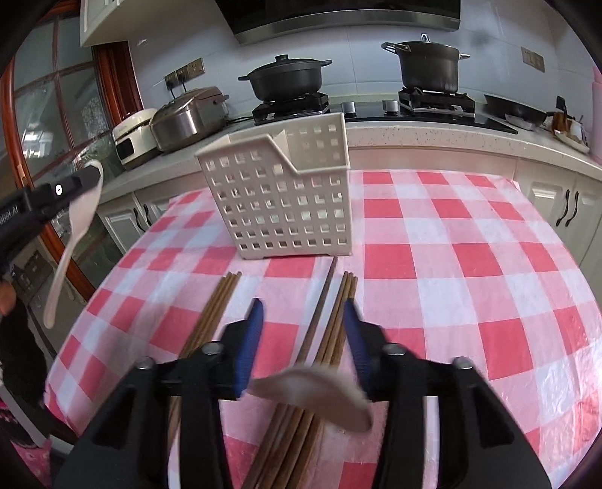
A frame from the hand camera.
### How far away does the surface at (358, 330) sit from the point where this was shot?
0.089m

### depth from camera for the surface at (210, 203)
0.472m

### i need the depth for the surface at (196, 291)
0.264m

